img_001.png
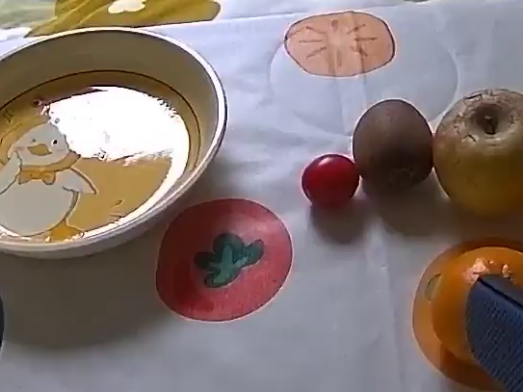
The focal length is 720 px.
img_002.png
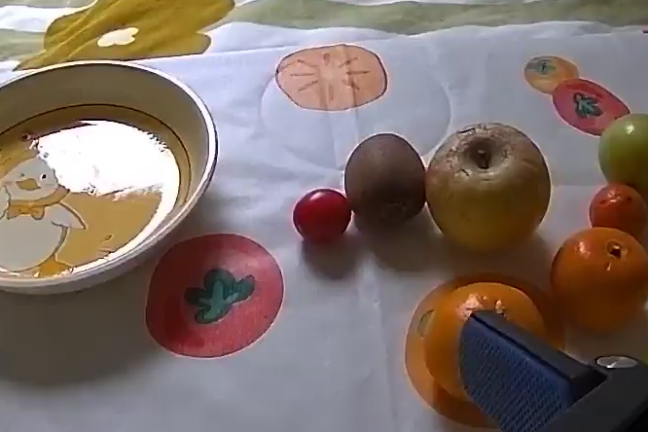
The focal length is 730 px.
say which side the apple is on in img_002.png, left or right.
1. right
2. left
1
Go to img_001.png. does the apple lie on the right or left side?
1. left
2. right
2
